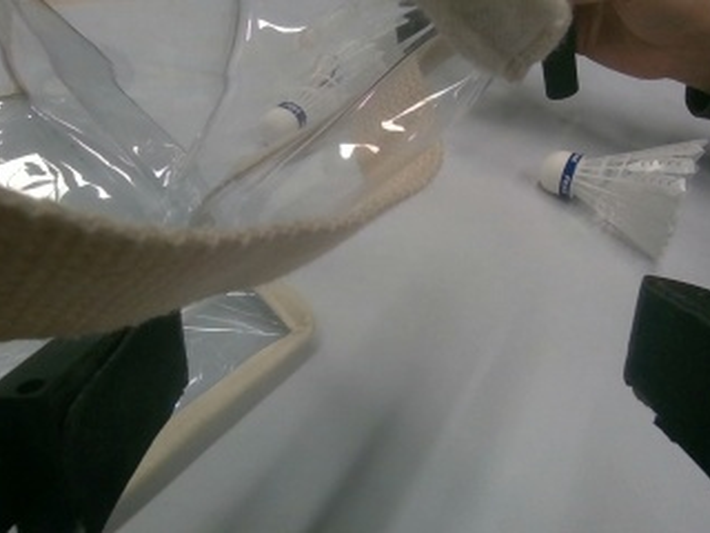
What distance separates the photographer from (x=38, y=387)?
0.195 ft

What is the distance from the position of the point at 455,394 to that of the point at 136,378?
0.128 metres

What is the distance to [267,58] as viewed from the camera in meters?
0.363

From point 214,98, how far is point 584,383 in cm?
26.2

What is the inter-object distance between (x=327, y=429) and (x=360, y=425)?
1.1 cm

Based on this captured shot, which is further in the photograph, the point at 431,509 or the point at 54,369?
the point at 431,509

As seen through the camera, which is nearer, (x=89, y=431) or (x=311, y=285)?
(x=89, y=431)

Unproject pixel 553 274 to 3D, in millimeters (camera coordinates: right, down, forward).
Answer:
(97, 4, 235)

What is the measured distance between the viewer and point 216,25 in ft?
1.293

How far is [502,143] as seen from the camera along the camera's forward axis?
1.072ft

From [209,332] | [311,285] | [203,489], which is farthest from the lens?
[311,285]

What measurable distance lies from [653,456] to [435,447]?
0.268 ft

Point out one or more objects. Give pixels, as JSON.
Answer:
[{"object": "clear bag", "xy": [87, 134]}]

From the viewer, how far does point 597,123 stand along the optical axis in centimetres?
38.1

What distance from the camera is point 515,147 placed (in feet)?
1.065

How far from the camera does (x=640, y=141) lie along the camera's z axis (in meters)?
0.372

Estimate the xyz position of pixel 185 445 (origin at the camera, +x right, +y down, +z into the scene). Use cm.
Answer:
(-4.9, 5.2, 13.9)

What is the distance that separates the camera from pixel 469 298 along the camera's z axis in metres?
0.213
